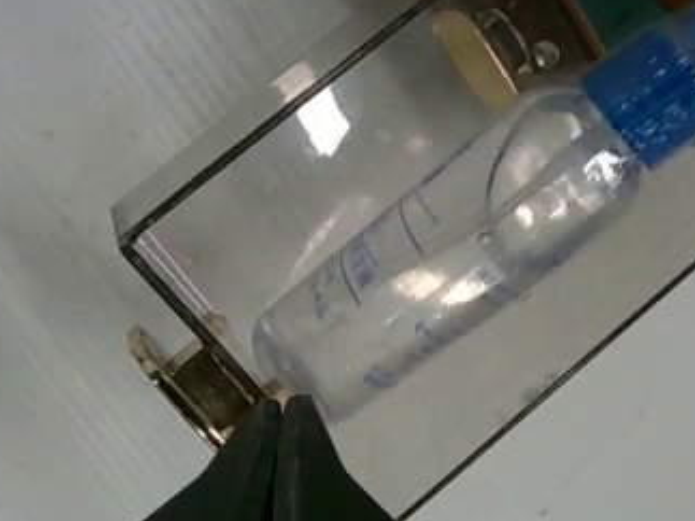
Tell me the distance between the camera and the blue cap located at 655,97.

16.3 cm

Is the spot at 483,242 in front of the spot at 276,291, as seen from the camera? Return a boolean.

true

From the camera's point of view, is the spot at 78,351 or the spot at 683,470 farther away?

the spot at 683,470

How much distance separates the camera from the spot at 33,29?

25.5 cm

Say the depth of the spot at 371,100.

29.6 cm

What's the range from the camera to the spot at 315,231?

29.5 cm

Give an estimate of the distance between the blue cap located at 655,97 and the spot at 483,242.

4.2 cm

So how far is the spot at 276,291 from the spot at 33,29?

11.3 cm

